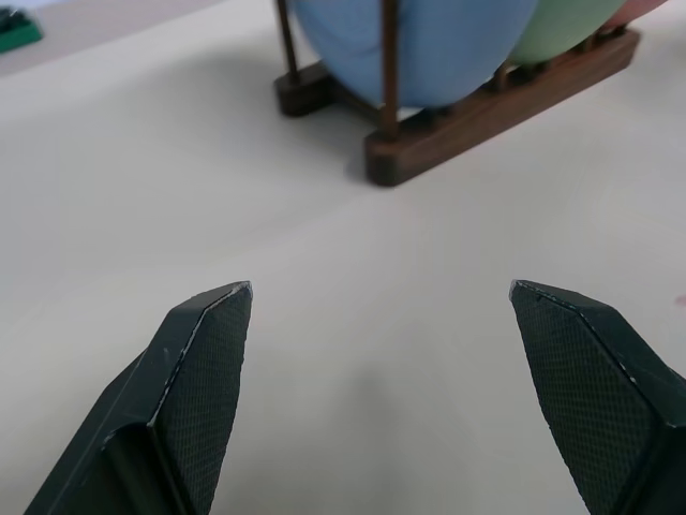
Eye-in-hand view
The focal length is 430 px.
* **depth of pixel 459,161 (cm):** 22.0
* **distance between pixel 594,77 and pixel 459,161 (cm):** 12.0
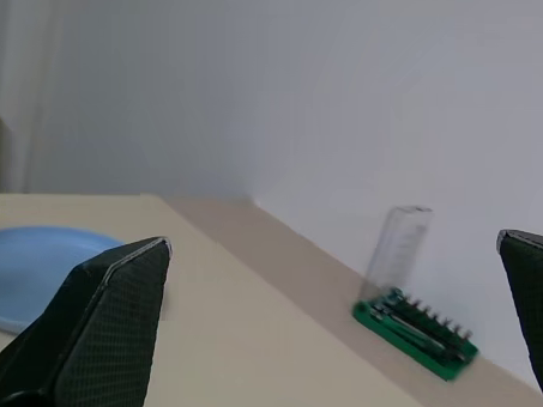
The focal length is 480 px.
* **depth of pixel 133,390 (cm):** 7.9
* **distance between pixel 335,245 and pixel 404,286 (cm):** 13.4
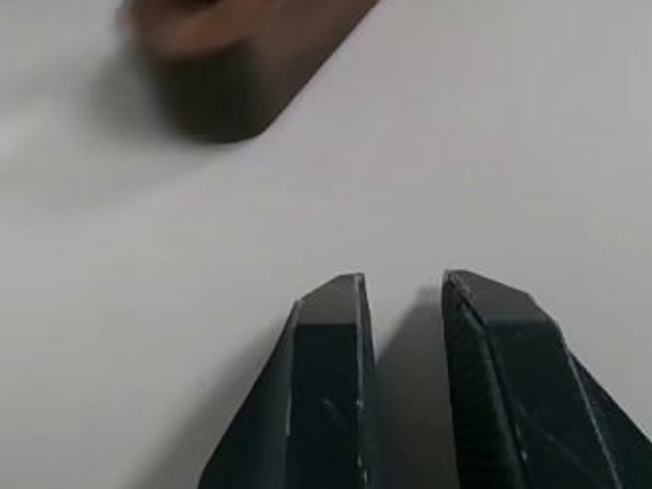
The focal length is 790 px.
* **depth of pixel 141,50 (cm):** 11.2
* **distance between pixel 310,187 and pixel 173,228 (cm):** 2.1
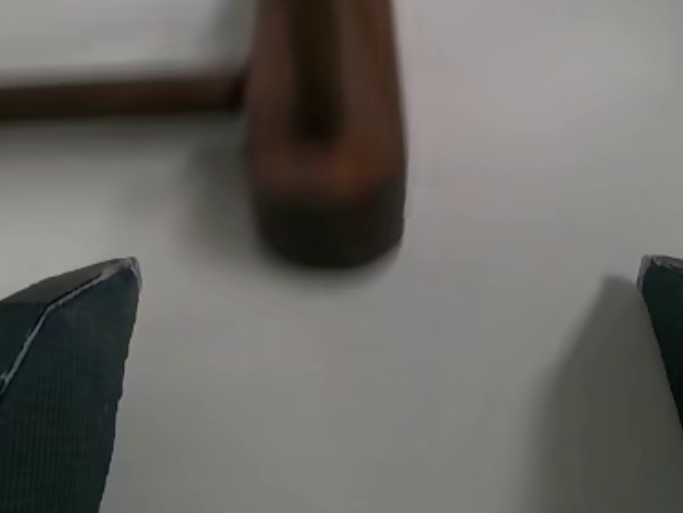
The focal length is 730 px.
* **depth of pixel 180,152 (cm):** 11.8
* **distance between pixel 544,253 and pixel 515,270 (cm):** 0.5
